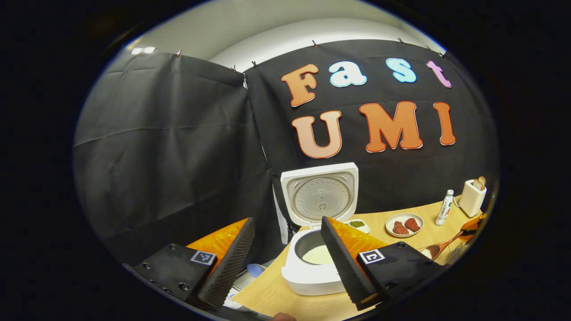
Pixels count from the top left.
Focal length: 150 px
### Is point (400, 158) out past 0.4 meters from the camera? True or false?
true

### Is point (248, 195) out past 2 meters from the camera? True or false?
false

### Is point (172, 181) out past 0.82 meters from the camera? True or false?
false

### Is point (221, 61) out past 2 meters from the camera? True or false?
false

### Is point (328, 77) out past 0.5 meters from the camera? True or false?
true

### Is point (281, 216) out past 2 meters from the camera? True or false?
false

